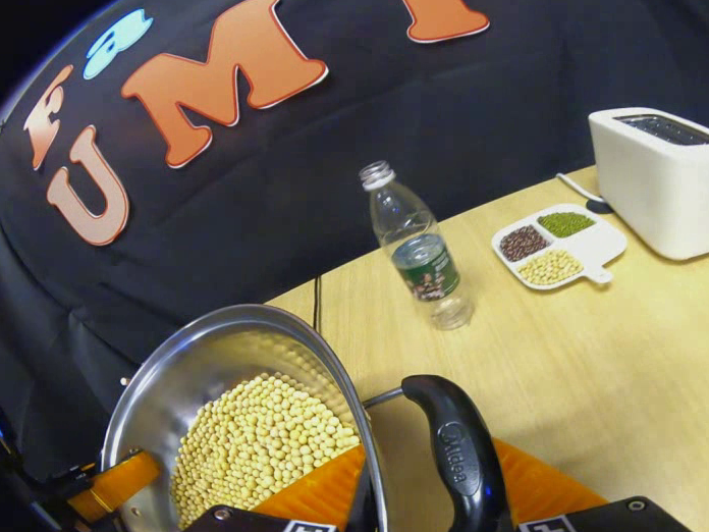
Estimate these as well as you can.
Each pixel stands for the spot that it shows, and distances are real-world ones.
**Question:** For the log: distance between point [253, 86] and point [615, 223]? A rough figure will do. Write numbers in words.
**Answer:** Sixty-two centimetres

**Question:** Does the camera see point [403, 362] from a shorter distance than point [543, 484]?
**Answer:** No

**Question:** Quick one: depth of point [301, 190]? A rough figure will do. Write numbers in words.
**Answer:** Fifty-nine centimetres

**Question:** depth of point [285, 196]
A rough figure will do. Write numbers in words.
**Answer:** Sixty centimetres

